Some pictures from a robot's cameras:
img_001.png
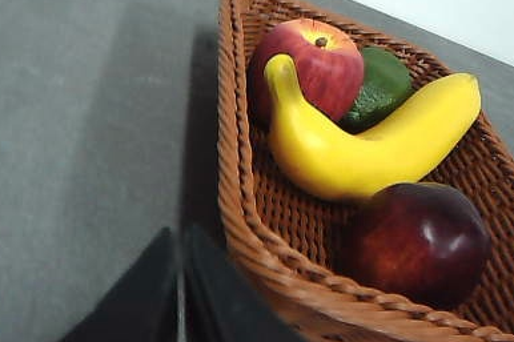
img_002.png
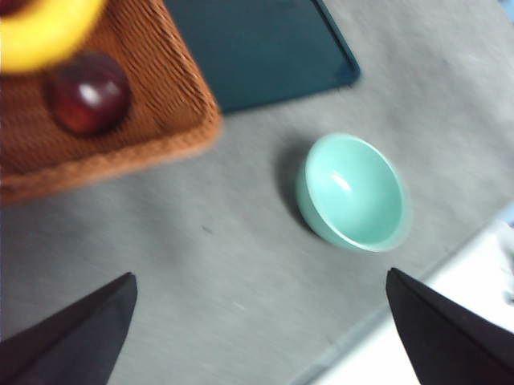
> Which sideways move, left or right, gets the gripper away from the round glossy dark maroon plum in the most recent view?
right
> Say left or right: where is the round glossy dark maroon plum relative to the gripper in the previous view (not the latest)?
right
